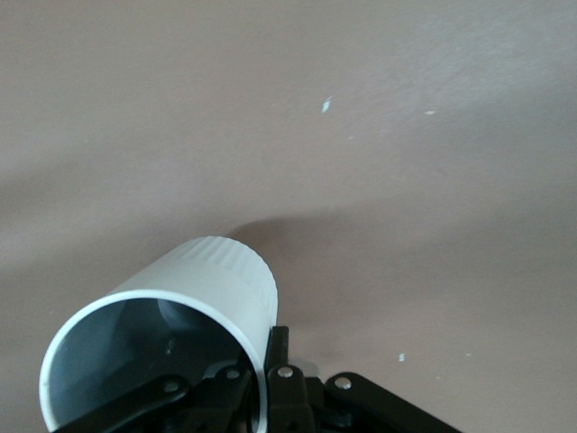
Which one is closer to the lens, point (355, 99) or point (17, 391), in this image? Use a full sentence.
From the camera's viewpoint, the closer of point (355, 99) and point (17, 391) is point (355, 99).
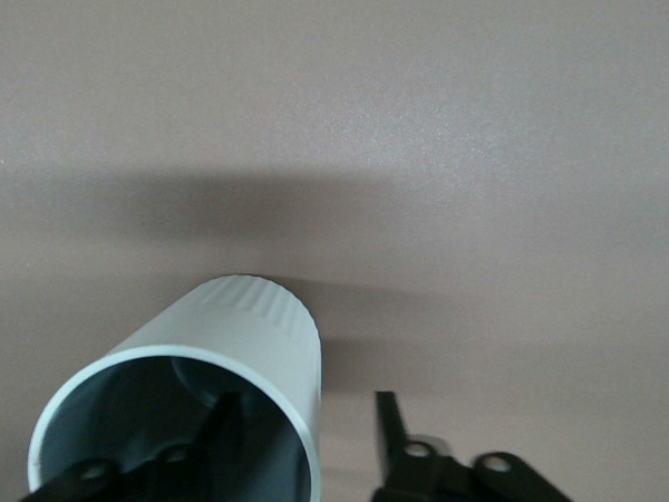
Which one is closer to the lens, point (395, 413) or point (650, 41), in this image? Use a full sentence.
From the camera's viewpoint, the closer of point (395, 413) and point (650, 41) is point (395, 413).
